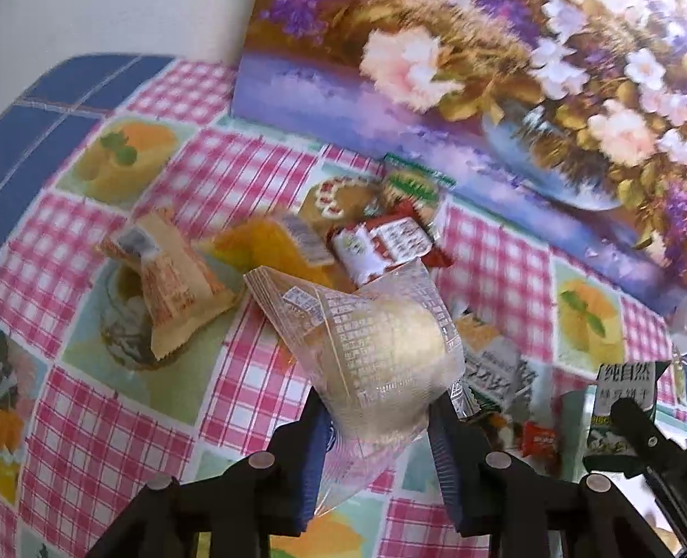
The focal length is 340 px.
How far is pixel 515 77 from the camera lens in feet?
0.730

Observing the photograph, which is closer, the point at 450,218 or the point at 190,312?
the point at 190,312

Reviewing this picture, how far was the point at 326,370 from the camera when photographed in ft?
0.351

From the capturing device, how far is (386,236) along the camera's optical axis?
23.9cm

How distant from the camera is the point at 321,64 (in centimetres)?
26.0

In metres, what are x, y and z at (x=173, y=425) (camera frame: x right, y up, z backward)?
(-0.106, -0.086, -0.175)

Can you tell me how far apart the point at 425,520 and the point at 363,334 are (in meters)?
0.153

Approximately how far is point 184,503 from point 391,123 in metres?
0.305

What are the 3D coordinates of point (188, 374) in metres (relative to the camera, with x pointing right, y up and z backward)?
(-0.098, -0.058, -0.193)

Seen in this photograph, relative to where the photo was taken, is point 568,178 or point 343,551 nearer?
point 343,551

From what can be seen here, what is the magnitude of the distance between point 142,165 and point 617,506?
0.366m

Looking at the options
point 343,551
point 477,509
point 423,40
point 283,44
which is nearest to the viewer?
point 477,509

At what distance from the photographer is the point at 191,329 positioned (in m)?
0.185

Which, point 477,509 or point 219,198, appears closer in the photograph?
point 477,509

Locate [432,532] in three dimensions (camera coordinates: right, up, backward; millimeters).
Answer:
(54, -161, -168)

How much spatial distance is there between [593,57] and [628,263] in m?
0.238

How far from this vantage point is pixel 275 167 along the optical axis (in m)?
0.286

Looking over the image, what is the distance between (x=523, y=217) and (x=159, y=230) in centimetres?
31.9

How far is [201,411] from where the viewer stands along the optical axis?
7.22 inches

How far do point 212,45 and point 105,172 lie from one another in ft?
0.769

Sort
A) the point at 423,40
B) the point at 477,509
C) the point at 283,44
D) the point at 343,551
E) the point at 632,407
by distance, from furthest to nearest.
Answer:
the point at 283,44
the point at 423,40
the point at 343,551
the point at 632,407
the point at 477,509

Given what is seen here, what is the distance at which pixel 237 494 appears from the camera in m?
0.063

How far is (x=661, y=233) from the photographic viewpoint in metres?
0.254
